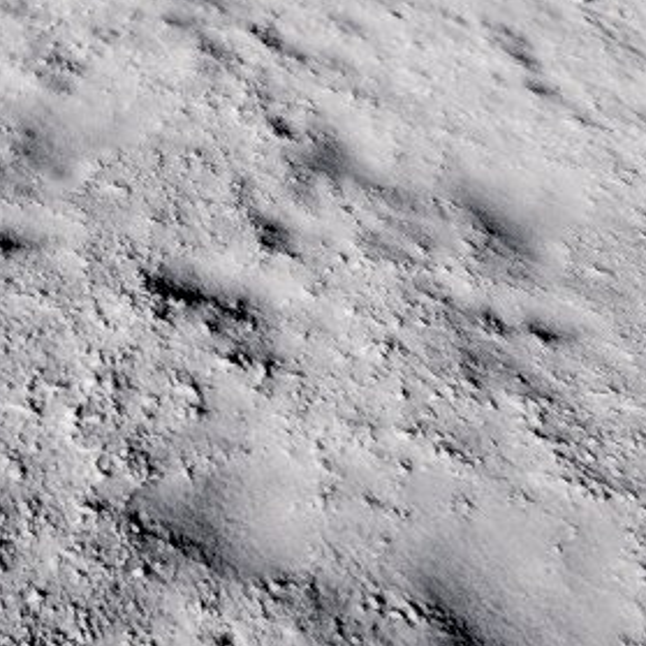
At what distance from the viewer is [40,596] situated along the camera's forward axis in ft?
11.9

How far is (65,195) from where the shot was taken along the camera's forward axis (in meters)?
6.58

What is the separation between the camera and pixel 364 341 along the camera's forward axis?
537 cm

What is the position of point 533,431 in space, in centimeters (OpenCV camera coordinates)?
(139, 73, 477)

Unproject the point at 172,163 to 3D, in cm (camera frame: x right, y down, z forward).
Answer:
(-133, -135, 710)

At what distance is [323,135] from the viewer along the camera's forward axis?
767 centimetres

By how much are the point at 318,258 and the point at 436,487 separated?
2.41 meters

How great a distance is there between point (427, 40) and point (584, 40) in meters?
2.07

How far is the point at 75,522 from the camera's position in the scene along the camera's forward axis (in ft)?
13.2

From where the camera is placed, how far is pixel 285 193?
22.4ft

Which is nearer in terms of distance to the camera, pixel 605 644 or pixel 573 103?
pixel 605 644

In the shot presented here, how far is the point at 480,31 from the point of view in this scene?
976 cm

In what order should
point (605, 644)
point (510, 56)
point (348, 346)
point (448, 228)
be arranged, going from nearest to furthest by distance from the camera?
1. point (605, 644)
2. point (348, 346)
3. point (448, 228)
4. point (510, 56)

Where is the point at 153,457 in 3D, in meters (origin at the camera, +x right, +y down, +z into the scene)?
(-1.01, 0.83, 4.43)

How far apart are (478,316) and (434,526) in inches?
80.4

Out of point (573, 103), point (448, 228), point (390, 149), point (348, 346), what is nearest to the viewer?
point (348, 346)

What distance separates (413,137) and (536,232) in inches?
70.1

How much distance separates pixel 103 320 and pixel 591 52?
7166 mm

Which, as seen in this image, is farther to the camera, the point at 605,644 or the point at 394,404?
the point at 394,404

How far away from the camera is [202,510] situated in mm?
4118

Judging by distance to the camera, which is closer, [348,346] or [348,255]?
[348,346]

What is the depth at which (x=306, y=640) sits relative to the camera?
11.4ft

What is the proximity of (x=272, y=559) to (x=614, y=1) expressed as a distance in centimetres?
990
